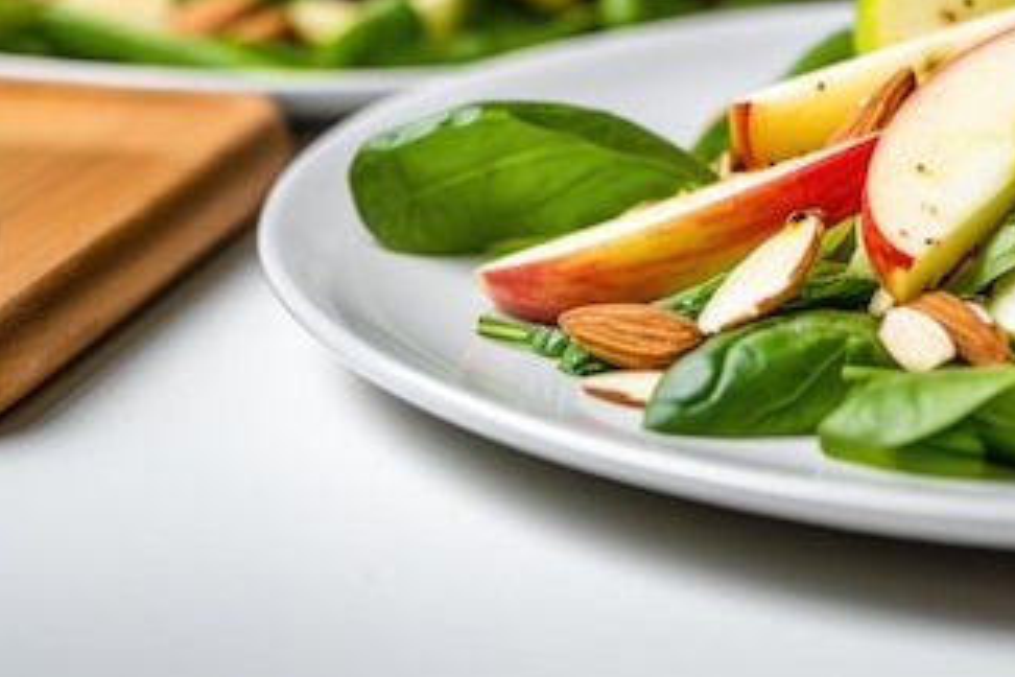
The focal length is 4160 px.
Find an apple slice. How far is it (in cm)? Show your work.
Location: (675, 236)
Edge pixels: (490, 299), (869, 161)
Span in the image = √((869 - 490)² + (299 - 161)²) = 403 px
Physical span ≈ 6.4 cm
Distance from the camera = focal length · physical span / span in the image = 4160 · 6.4 / 403 = 66.1 cm
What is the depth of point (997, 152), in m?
0.65
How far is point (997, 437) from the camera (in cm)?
59.5
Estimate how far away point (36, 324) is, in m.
0.66
